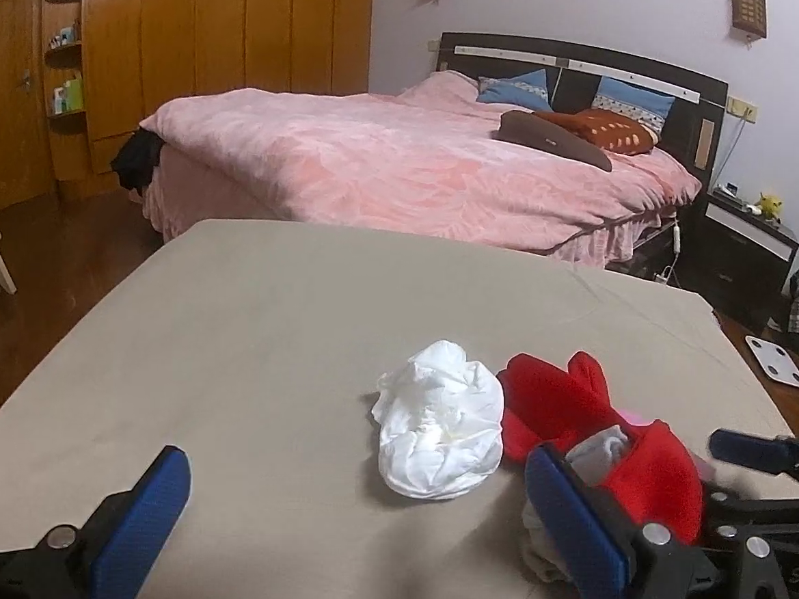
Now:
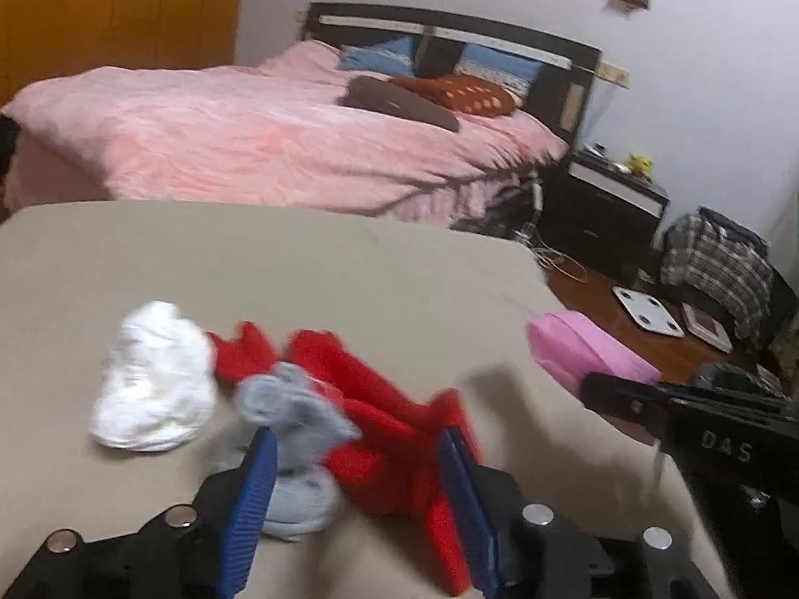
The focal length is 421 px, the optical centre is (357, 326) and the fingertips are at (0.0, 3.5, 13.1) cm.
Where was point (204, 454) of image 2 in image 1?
[509, 506]
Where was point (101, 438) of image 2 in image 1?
[398, 486]
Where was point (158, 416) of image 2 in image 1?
[467, 466]
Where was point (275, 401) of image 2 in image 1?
[622, 456]
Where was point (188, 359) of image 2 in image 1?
[489, 405]
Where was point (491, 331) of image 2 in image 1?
[703, 386]
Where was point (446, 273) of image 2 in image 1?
[655, 326]
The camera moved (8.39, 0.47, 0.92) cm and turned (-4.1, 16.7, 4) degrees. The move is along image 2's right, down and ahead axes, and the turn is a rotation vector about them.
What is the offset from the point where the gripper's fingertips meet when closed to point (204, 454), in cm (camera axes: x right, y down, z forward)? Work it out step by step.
In image 1: (509, 506)
Lens distortion: too large to triangulate
Depth by eye: about 17.7 cm
Right of the camera: about -7.0 cm
Down from the camera: about 5.8 cm
Offset = (right, down, depth) - fingertips = (-7.0, 5.8, 17.7) - (0.0, 3.5, 13.1) = (-7.0, 2.3, 4.6) cm
Between the fingers? no
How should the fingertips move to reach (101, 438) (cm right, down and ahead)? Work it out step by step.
In image 1: (398, 486)
Lens distortion: too large to triangulate
Depth by eye: about 15.0 cm
Right of the camera: about -10.9 cm
Down from the camera: about 4.8 cm
Offset = (right, down, depth) - fingertips = (-10.9, 4.8, 15.0) - (0.0, 3.5, 13.1) = (-10.9, 1.3, 1.9) cm
Between the fingers? no
